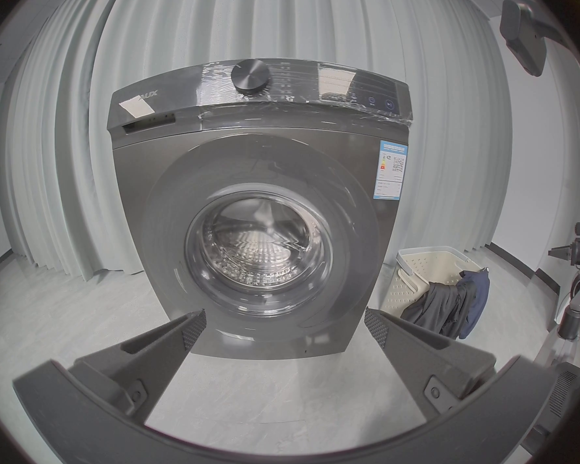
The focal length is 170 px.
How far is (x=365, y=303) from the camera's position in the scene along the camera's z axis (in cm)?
43.4

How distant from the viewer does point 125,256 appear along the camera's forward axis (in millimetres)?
794

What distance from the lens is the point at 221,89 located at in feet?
0.643

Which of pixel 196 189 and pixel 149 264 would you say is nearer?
pixel 196 189

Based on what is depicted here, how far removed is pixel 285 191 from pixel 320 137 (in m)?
0.103

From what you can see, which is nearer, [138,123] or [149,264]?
[138,123]

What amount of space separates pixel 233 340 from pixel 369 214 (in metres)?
0.507

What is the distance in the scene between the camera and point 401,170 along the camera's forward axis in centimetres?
28.5

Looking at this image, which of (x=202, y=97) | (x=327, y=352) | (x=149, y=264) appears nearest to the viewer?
(x=202, y=97)

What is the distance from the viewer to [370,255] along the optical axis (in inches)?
12.08

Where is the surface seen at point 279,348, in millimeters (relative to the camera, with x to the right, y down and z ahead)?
(-32, 378, 491)

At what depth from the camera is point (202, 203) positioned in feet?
0.856

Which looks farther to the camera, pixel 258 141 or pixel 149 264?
pixel 149 264

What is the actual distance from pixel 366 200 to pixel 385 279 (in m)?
0.931

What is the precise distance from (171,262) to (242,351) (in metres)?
0.400

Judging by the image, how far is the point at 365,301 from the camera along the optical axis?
0.429m

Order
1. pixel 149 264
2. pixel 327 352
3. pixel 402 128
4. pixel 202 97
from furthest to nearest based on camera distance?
pixel 327 352, pixel 149 264, pixel 402 128, pixel 202 97

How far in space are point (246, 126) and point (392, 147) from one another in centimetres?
25.6

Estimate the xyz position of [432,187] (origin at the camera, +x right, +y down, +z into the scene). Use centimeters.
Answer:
(89.9, -27.3, 86.8)

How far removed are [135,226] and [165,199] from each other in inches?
5.44

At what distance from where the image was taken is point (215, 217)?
31.9cm

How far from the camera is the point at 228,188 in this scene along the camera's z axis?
0.253m

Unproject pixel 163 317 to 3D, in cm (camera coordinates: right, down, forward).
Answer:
(-59.3, 41.4, 63.7)
